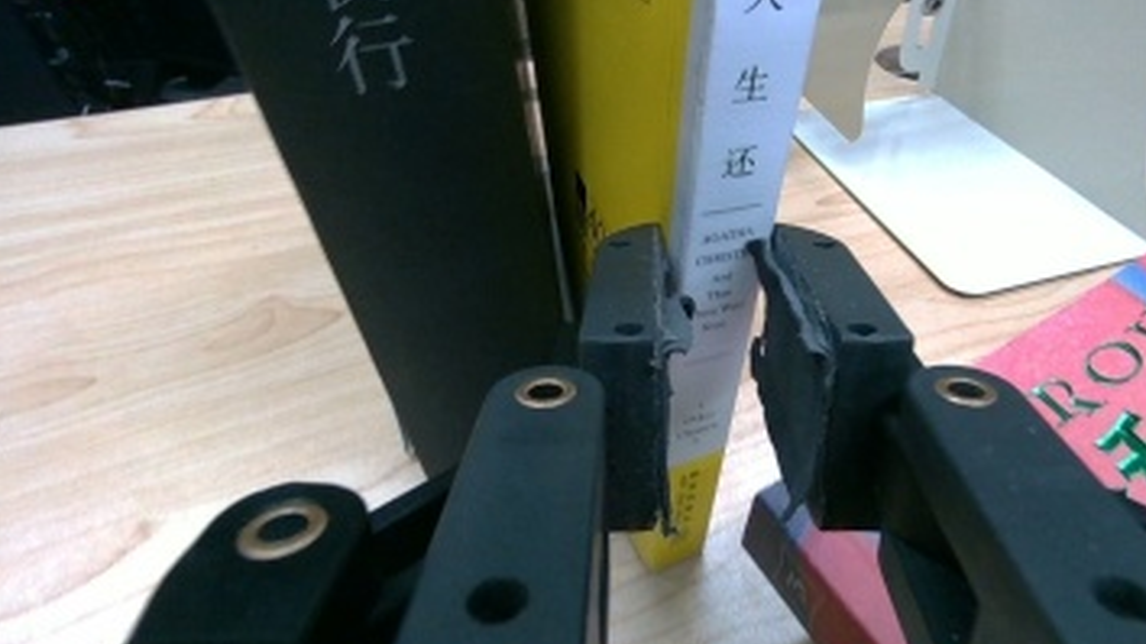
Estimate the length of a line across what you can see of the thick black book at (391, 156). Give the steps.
True size ≈ 3.8 cm
Endpoints: (302, 197), (524, 97)
Apparent size = √((524 - 302)² + (197 - 97)²) = 243 px
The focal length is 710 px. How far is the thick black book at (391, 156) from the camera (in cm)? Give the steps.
Distance from the camera = focal length · true size / apparent size = 710 · 3.8 / 243 = 11.1 cm
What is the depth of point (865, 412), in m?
0.080
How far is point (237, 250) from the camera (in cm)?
24.3
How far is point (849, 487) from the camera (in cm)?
8.5
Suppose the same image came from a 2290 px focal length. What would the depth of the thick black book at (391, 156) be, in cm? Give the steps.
Distance from the camera = focal length · true size / apparent size = 2290 · 3.8 / 243 = 35.8 cm
